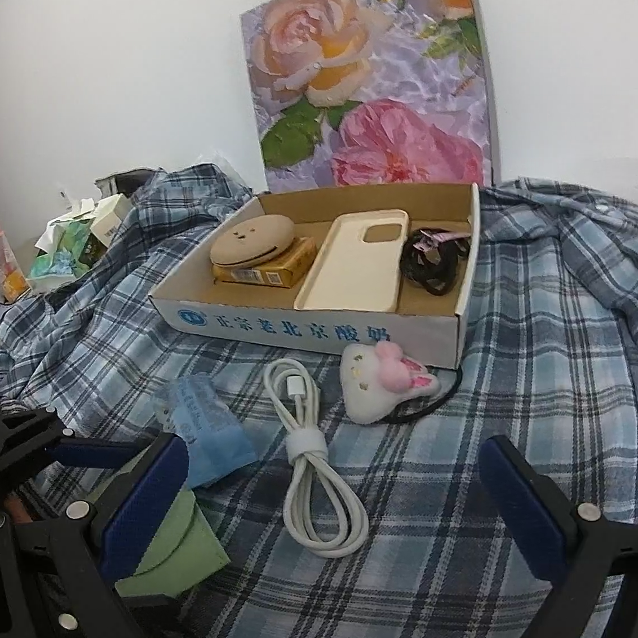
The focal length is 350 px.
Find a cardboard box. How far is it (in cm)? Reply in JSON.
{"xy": [283, 271], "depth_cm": 27.3}
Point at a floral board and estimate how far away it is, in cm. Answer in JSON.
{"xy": [364, 65], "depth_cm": 28.7}
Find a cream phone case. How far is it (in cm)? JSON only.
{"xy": [355, 274], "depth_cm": 26.8}
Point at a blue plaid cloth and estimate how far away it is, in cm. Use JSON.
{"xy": [615, 424], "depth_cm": 12.8}
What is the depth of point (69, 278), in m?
0.40
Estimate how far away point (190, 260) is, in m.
0.29
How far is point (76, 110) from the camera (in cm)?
52.6
